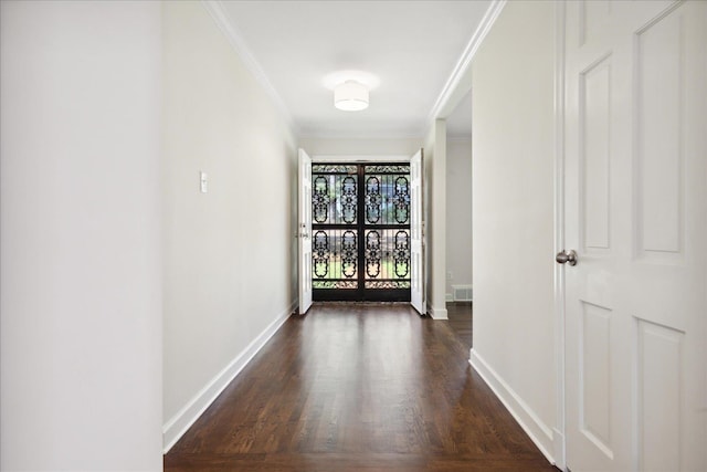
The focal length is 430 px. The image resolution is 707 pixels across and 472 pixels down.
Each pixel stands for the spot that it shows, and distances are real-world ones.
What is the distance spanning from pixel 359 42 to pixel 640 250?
2529mm

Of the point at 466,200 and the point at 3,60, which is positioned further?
the point at 466,200

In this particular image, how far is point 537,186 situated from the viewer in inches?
78.0

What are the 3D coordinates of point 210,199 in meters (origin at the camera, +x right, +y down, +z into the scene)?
(-0.84, -0.21, 2.51)

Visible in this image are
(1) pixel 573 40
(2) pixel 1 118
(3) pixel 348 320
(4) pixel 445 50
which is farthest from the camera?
(3) pixel 348 320

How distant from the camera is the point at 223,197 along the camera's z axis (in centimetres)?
277

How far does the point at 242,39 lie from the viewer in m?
3.05

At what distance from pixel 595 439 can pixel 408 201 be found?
15.7 ft

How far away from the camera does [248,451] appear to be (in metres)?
1.89

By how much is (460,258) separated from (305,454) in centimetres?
475

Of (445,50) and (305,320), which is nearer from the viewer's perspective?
(445,50)

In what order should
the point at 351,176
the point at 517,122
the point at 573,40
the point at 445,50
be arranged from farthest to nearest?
1. the point at 351,176
2. the point at 445,50
3. the point at 517,122
4. the point at 573,40

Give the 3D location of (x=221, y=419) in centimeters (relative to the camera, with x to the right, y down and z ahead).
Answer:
(-69, 95, 223)

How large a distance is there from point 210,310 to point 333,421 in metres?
0.95

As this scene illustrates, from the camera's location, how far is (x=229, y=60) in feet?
9.57

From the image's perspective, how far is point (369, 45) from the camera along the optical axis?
127 inches

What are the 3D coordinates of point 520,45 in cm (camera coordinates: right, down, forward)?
(86, -98, 221)

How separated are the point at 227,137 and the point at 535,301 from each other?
211 cm

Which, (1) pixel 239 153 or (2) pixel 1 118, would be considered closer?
(2) pixel 1 118

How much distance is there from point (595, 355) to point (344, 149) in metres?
4.92

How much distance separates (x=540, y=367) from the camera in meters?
1.97

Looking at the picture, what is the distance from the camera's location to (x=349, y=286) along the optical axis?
6.16 m

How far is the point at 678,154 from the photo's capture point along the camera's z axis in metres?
1.12
